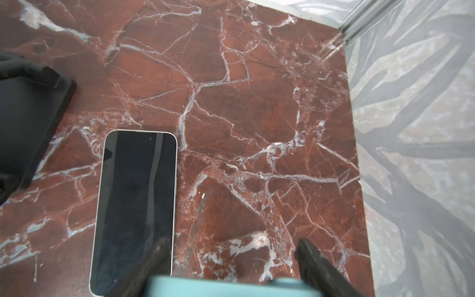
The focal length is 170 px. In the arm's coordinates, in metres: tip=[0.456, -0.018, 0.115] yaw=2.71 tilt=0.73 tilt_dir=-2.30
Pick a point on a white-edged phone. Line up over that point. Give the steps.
White-edged phone: at (136, 205)
Going straight down, the gripper lands at: (229, 245)
Offset right in the image ~ -0.072 m
Offset up in the image ~ 0.015 m
Image right, in the arm's axes = (cos(yaw), sin(yaw)) = (cos(2.71), sin(2.71)) = (-0.908, 0.418)
Image up, in the arm's axes = (-sin(yaw), cos(yaw)) = (-0.418, -0.908)
Move = offset right * image right + offset up * image up = -0.072 * (-0.908, 0.418) + 0.015 * (-0.418, -0.908) = (0.059, -0.044) m
Goal = tip + move = (0.456, -0.018) + (0.059, -0.044) = (0.515, -0.062) m
Length of the move = sqrt(0.059**2 + (-0.044)**2) = 0.074 m
Lined up before moving (within 0.02 m)? 0.074 >= 0.02, so no
